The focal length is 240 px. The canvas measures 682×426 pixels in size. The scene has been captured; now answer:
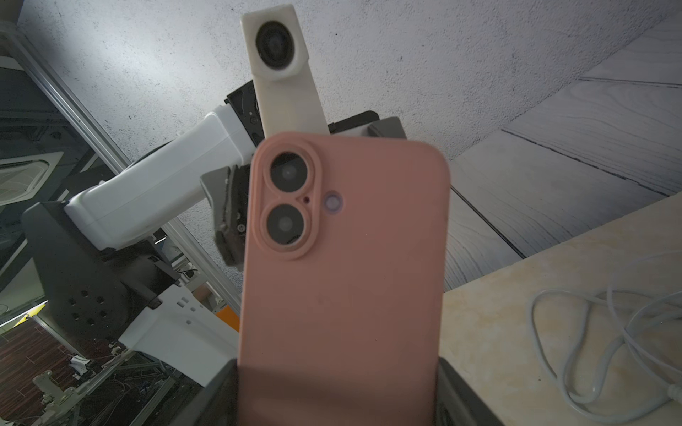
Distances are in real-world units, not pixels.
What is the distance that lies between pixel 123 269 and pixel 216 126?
0.176m

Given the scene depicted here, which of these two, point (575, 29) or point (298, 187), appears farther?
point (575, 29)

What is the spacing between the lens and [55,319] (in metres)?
0.233

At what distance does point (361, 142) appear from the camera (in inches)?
3.03

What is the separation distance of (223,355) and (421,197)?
12.78 inches

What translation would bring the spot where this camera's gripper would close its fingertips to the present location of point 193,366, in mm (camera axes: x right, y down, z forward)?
(-174, 109, 193)

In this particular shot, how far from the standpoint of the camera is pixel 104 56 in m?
0.545

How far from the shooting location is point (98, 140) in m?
0.580

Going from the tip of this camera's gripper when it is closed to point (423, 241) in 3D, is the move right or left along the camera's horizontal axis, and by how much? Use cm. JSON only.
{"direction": "right", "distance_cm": 2.8}

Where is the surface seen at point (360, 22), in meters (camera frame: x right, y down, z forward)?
(0.052, -0.427, 0.539)

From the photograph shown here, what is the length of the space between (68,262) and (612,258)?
0.678m

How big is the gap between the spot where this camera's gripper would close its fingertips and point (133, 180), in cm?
26.7

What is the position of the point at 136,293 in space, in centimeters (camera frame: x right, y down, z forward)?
(-21.7, 6.9, 25.9)

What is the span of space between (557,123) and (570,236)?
0.685 ft

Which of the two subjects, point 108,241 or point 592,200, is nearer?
point 108,241

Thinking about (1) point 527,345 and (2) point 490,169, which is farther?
(2) point 490,169

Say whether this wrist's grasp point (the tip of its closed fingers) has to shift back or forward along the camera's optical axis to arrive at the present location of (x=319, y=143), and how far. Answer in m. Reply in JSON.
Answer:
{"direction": "back", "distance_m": 0.018}

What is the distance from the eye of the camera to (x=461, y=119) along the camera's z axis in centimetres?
60.6

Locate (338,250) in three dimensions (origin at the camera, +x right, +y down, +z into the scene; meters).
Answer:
(0.000, 0.008, 0.079)

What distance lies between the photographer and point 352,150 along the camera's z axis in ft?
0.253

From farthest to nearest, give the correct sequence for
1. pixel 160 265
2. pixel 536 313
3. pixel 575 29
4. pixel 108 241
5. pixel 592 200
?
pixel 575 29
pixel 592 200
pixel 536 313
pixel 160 265
pixel 108 241

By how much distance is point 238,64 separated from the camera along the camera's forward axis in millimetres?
561

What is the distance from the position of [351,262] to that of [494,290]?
45.3cm

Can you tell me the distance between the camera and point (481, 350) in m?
0.359

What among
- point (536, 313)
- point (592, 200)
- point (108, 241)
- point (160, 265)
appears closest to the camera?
point (108, 241)

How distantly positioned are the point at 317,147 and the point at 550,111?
633mm

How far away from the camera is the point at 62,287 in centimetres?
23.2
